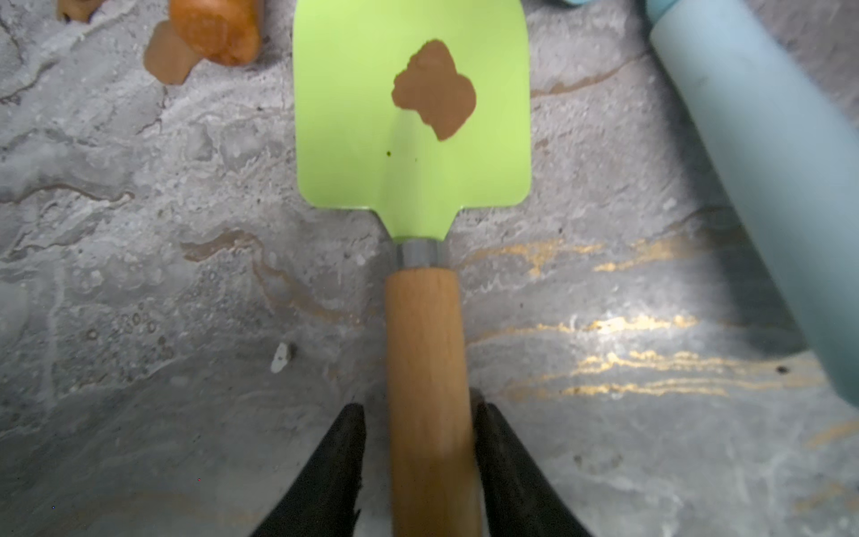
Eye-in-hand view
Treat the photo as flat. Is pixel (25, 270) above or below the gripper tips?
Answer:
above
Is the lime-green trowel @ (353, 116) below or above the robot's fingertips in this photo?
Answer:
above
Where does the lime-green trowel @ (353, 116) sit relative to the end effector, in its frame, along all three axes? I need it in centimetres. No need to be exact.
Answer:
left: 2, up: 8, forward: 4
